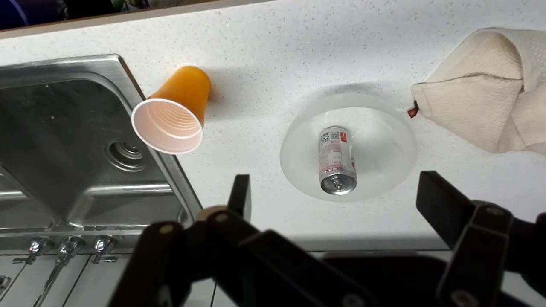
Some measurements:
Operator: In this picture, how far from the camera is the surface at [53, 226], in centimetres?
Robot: 83.8 cm
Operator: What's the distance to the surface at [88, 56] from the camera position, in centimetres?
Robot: 48.5 cm
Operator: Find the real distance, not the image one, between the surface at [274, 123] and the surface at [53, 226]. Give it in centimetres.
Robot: 70.5 cm
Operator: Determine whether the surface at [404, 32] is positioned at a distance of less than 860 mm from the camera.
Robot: yes
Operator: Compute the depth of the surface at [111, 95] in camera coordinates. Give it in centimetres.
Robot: 65.6 cm
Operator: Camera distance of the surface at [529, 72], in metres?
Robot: 0.405 m
